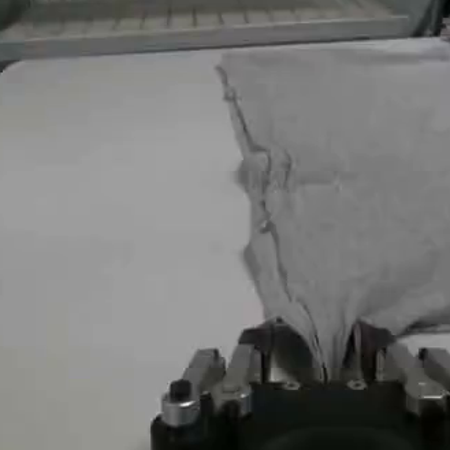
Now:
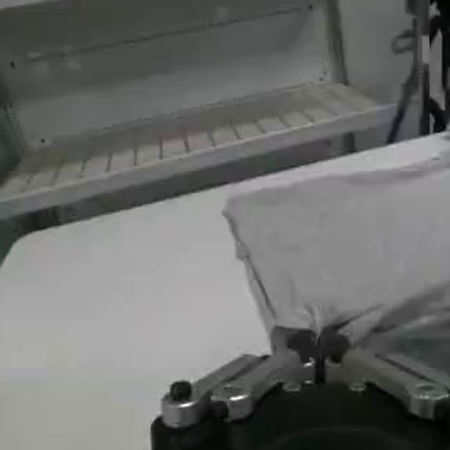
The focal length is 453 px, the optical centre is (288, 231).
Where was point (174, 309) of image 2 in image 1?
[153, 125]
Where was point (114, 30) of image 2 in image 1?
out of view
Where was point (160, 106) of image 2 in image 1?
out of view
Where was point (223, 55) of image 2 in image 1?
out of view
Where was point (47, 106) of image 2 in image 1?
out of view
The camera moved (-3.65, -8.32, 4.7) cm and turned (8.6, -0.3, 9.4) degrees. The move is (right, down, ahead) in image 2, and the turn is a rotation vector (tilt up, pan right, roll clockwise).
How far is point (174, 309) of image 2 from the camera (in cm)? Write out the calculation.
Same point in image 1: (153, 125)
Lens distortion: small
Without the rotation = (153, 125) rotated by (-8.6, 0.3, -9.4) degrees = (149, 217)
Disparity in y = 217 − 309 = -92 px
Pixels from centre = 217 − 231 = -14 px
Depth = (focal length × move down − pixels from centre × move ahead) ÷ disparity = (453 × (-8.32) − (-14) × 4.7) ÷ (-92) = (-3768.96 − (-65.8)) ÷ (-92) = -3703.16 ÷ (-92) = 40.3 cm
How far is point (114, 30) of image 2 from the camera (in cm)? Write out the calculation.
Same point in image 1: out of view, so can't triangulate
Depth ≈ 114.1 cm
